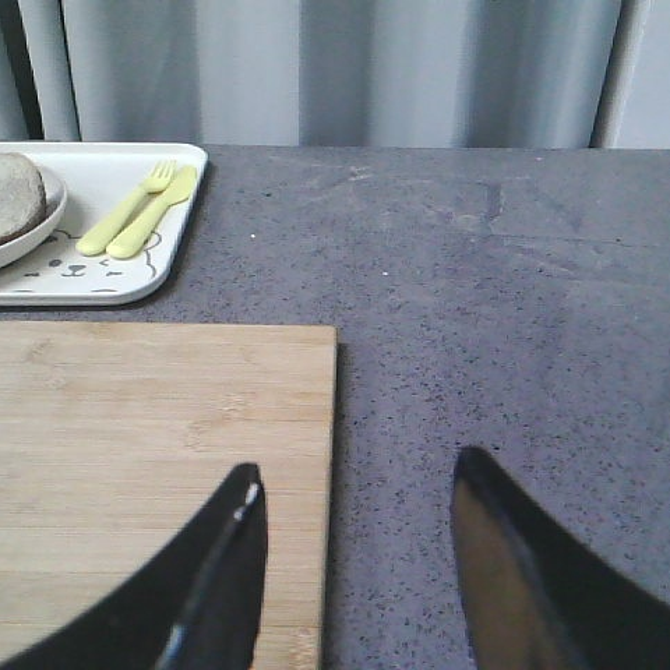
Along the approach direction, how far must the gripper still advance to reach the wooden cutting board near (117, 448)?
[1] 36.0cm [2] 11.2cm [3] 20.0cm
[3]

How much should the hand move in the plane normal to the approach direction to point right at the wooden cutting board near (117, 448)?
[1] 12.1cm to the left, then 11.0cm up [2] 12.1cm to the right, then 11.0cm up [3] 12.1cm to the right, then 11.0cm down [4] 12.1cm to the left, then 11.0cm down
[4]

